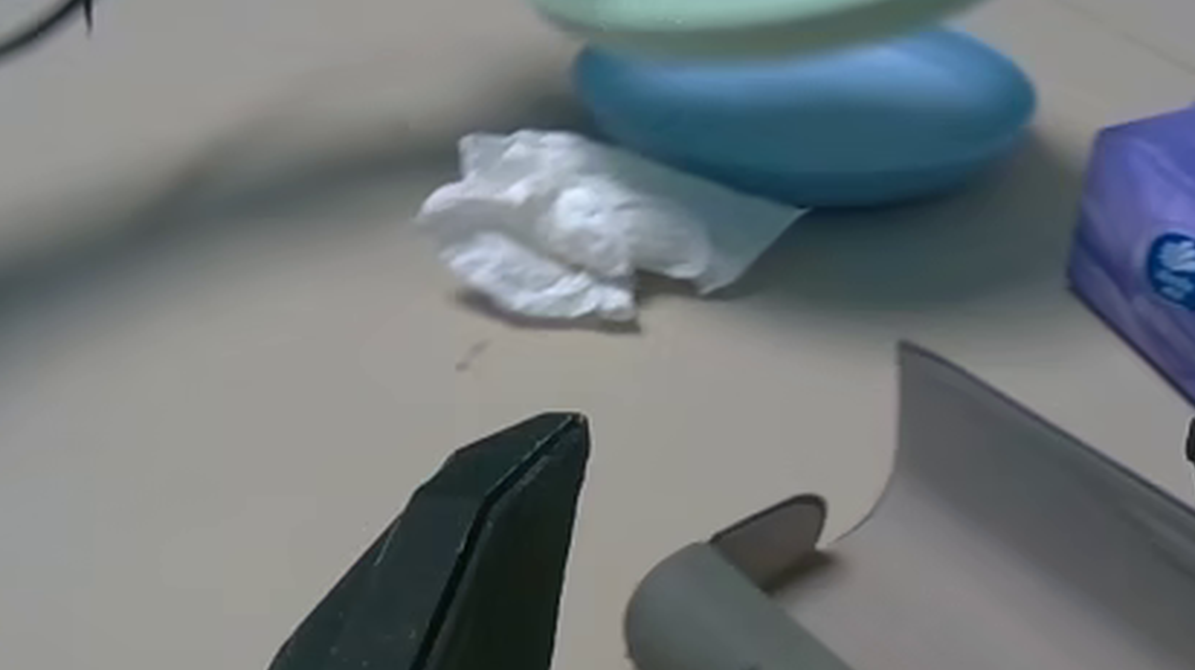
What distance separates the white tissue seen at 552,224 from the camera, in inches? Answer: 13.8 inches.
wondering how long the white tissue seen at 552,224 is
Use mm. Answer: 92 millimeters.
